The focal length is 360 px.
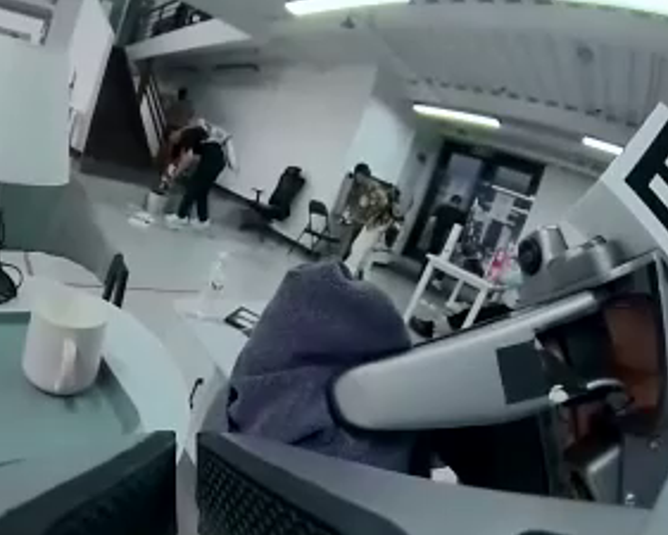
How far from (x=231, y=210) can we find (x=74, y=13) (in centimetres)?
319.4

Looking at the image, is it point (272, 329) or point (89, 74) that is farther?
point (89, 74)

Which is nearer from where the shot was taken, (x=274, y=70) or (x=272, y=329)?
(x=272, y=329)

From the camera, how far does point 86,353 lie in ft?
0.95

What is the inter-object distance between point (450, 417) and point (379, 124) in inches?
213.90

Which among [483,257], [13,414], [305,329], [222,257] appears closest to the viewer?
[305,329]

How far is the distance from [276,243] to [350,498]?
4.99 metres

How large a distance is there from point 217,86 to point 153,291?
4617 mm

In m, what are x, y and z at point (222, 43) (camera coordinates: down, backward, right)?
(-3.150, -4.390, -1.341)

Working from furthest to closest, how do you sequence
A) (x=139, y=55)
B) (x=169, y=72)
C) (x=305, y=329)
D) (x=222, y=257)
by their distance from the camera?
(x=169, y=72) → (x=139, y=55) → (x=222, y=257) → (x=305, y=329)

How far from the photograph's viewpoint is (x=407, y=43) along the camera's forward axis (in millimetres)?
3821

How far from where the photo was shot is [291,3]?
2.74 m

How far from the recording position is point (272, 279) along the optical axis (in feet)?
11.38

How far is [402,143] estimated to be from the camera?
5.73 meters

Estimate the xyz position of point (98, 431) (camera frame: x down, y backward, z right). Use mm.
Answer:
(165, -276, -212)

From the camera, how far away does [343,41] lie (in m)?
4.12

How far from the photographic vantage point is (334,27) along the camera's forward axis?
3.79 metres

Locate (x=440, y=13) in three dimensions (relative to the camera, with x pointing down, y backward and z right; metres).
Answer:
(-2.221, -3.024, 1.115)

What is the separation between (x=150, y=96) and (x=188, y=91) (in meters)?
0.78

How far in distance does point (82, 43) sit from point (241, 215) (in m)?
3.42

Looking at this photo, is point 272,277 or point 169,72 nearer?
point 272,277

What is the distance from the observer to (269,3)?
11.444 ft

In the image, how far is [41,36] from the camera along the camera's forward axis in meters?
2.24
